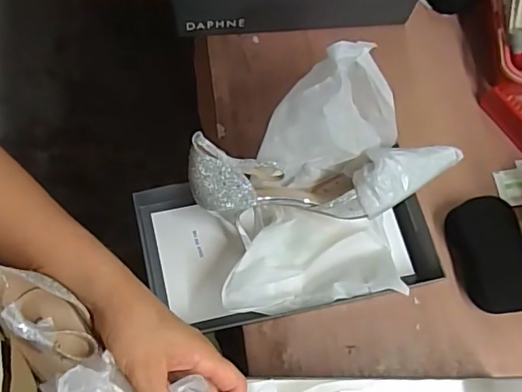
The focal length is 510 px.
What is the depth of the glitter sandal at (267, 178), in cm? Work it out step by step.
Endpoints: (190, 141), (462, 159)
Real size ≈ 28.6 cm
Apparent size = √((462 − 190)² + (159 − 141)²) = 273 px
Distance from the camera = focal length × real size ÷ apparent size = 510 × 28.6 ÷ 273 = 53.4 cm
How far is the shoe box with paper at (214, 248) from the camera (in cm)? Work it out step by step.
Endpoints: (146, 274), (423, 211)
Real size ≈ 30.7 cm
Apparent size = √((423 − 146)² + (274 − 211)²) = 284 px
Distance from the camera = focal length × real size ÷ apparent size = 510 × 30.7 ÷ 284 = 55.1 cm
